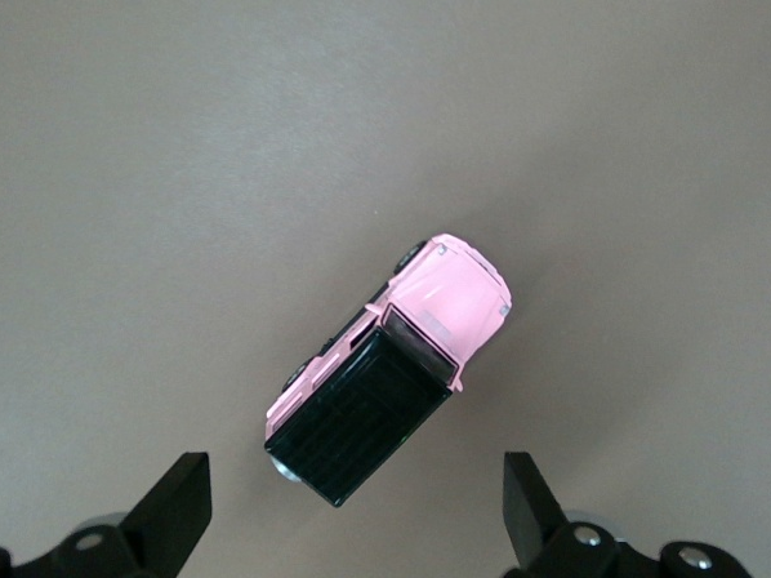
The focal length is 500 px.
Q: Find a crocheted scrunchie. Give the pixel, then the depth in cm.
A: This photo doesn't show any crocheted scrunchie.
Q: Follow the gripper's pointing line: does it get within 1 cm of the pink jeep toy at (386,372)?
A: no
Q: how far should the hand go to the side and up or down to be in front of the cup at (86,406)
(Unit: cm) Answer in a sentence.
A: I can't spot any cup.
